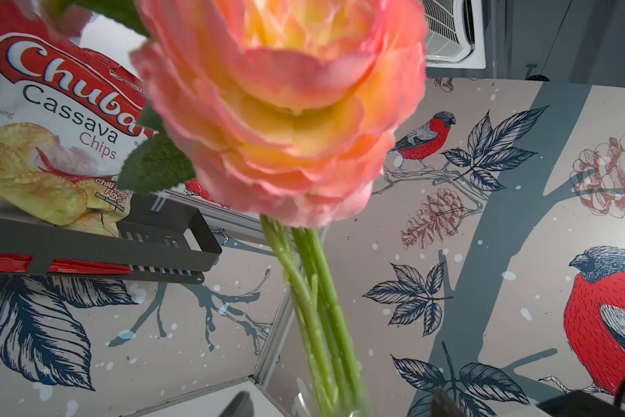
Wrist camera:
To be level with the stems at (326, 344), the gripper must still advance 0.013 m.
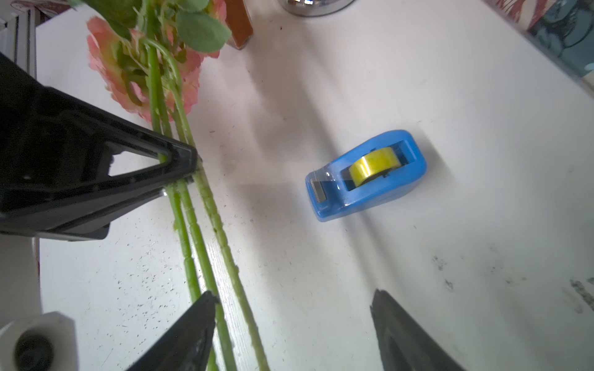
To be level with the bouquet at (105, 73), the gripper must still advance 0.102 m.
